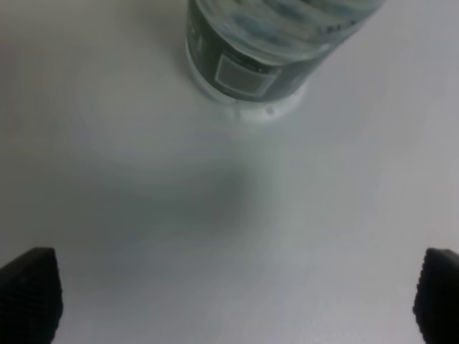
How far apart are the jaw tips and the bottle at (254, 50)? My estimate: 6.8 centimetres.
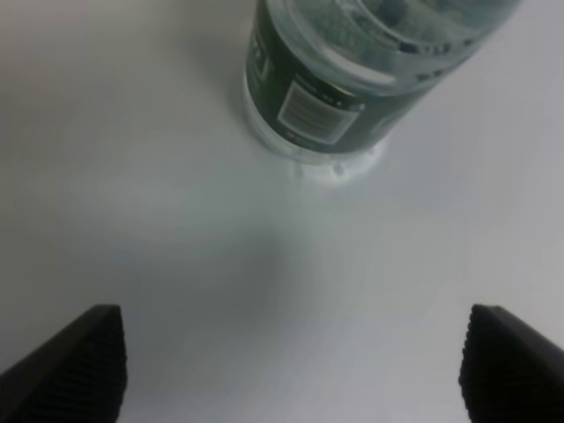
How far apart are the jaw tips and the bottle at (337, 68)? My estimate: 6.6 centimetres.
